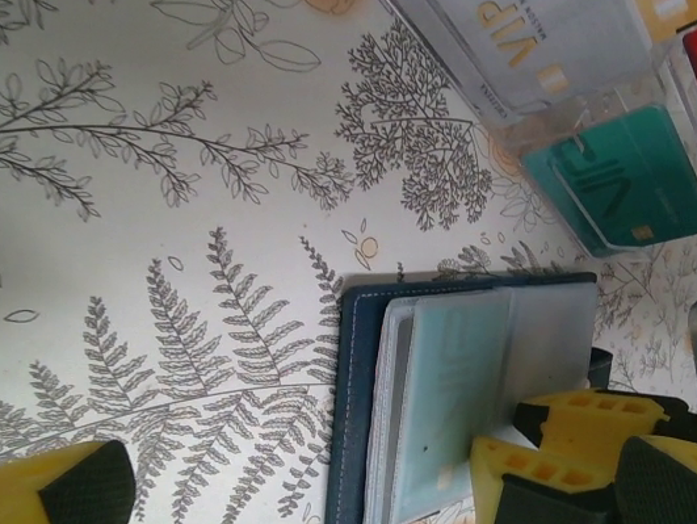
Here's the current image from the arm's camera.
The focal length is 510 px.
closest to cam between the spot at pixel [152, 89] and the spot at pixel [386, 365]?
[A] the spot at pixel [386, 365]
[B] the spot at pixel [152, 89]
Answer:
[B] the spot at pixel [152, 89]
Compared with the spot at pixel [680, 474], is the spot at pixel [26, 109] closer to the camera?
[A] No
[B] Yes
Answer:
[A] No
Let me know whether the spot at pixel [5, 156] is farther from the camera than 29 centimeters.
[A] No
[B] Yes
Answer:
[A] No
